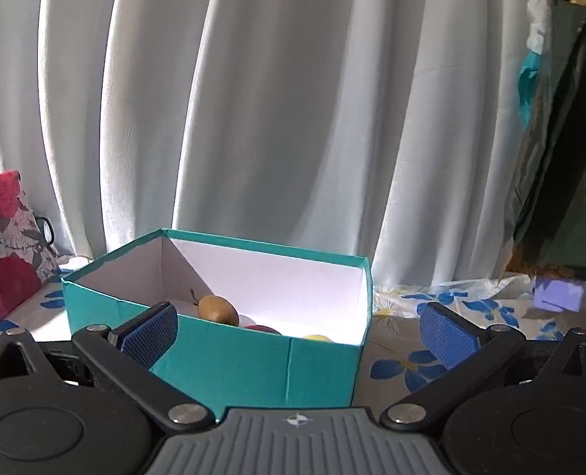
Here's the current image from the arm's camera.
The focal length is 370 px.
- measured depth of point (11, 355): 6.8 cm
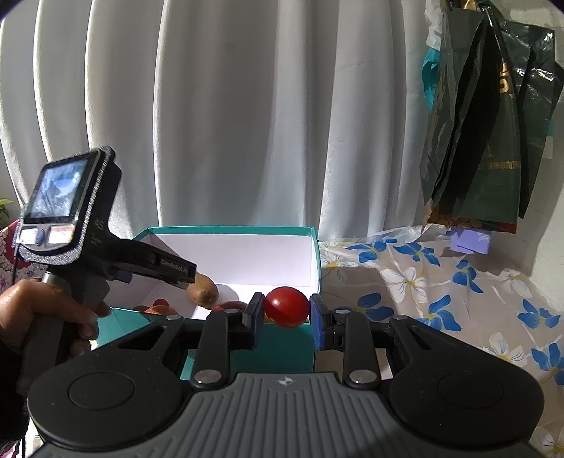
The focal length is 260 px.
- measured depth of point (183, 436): 3.6 cm
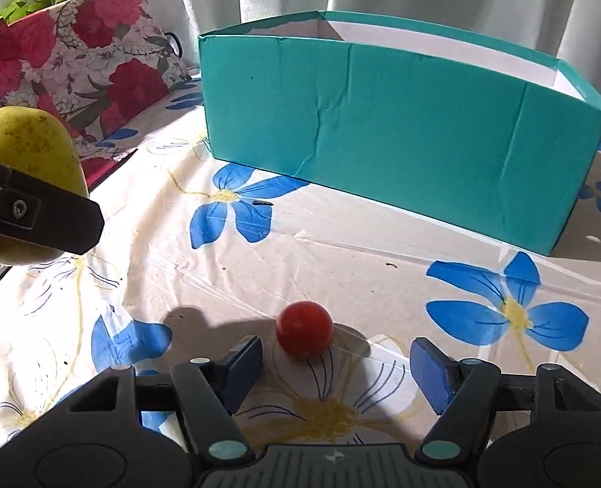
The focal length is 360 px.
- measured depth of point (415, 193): 23.2 cm
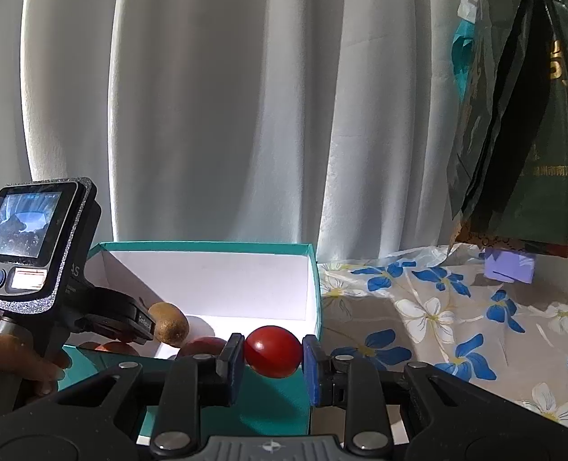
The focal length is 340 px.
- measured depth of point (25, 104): 37.0 cm
